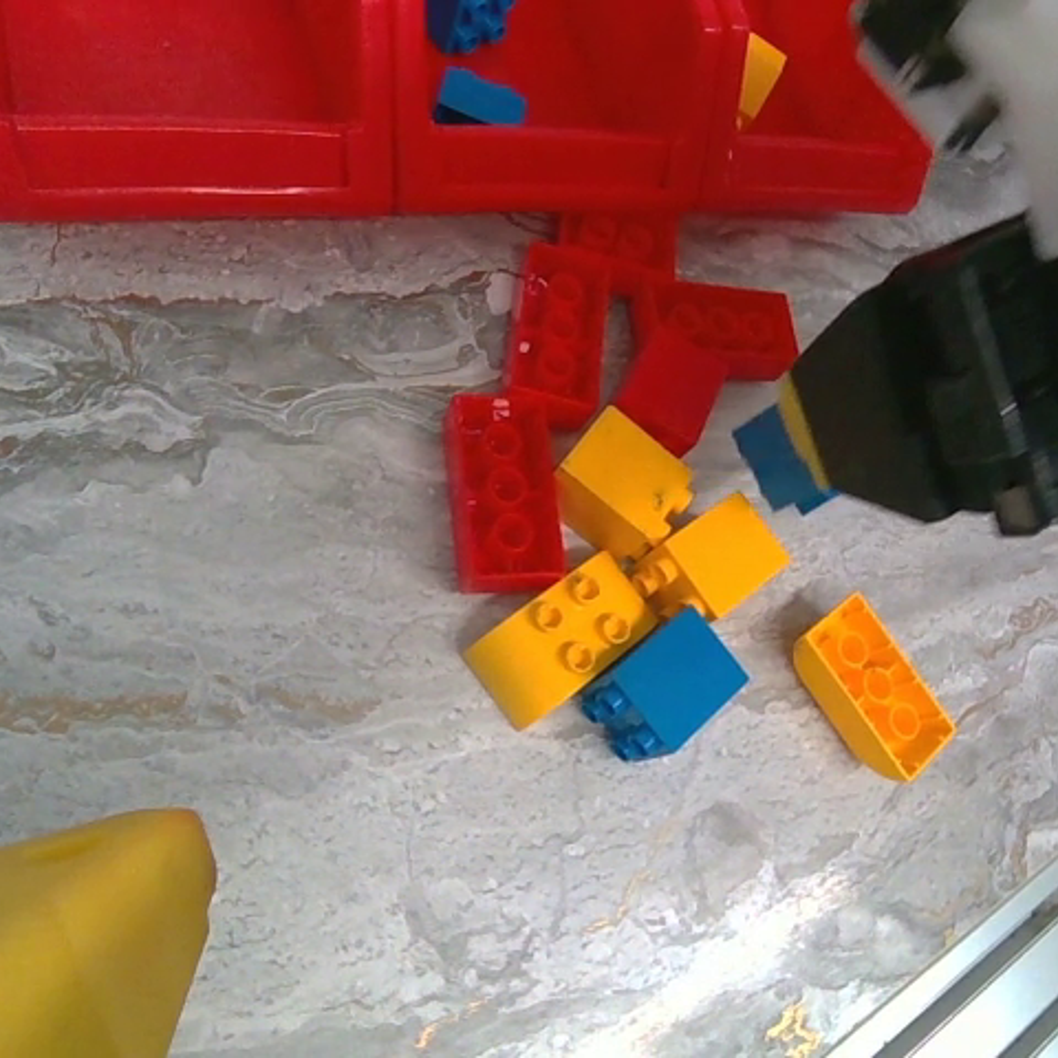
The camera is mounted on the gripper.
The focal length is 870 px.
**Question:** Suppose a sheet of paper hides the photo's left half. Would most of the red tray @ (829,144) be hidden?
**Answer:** no

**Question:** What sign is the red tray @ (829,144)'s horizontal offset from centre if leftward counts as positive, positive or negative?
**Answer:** negative

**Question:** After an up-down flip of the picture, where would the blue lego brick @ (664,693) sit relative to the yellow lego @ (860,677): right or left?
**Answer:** left

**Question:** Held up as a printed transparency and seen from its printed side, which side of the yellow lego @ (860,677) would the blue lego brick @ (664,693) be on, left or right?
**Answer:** left

